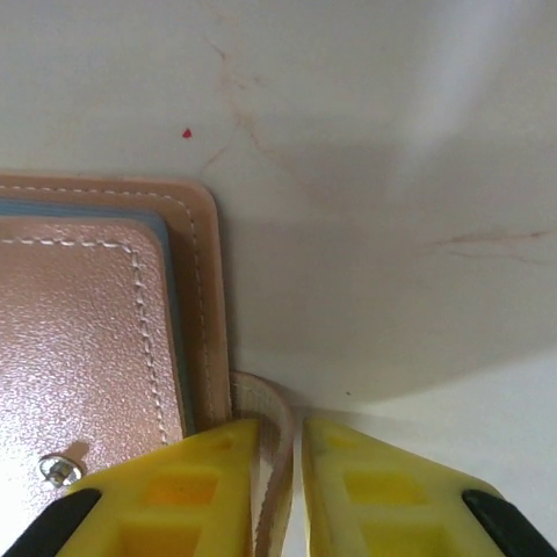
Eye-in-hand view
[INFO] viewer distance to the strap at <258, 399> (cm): 9.2
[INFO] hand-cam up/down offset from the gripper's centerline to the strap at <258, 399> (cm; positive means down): -0.9
